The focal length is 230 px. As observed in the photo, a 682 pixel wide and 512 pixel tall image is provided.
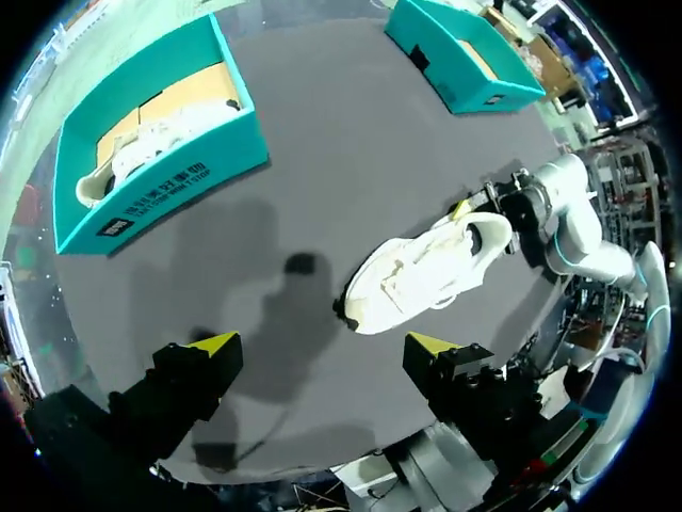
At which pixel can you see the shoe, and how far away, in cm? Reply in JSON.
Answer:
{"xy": [426, 272], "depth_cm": 26.6}

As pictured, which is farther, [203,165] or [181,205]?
[181,205]

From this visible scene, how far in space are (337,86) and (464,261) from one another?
37.1 cm

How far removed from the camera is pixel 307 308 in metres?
0.332

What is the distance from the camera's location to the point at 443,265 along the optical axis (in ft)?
0.878

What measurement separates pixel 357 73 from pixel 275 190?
0.979ft

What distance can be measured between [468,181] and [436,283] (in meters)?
0.253

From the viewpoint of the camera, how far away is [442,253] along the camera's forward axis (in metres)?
0.265

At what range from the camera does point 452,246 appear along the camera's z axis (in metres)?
0.266

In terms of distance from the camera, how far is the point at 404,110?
355 mm

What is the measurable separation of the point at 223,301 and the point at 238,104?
0.991 ft

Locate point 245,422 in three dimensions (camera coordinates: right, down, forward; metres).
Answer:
(-0.164, 0.314, 0.313)

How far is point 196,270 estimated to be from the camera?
0.305m

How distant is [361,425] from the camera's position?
34.6 centimetres

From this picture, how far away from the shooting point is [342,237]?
0.340 m

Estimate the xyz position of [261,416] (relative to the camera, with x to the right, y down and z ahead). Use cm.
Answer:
(-13.0, 29.3, 31.8)

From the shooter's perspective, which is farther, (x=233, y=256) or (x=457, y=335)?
(x=457, y=335)

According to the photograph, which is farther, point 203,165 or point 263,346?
point 263,346
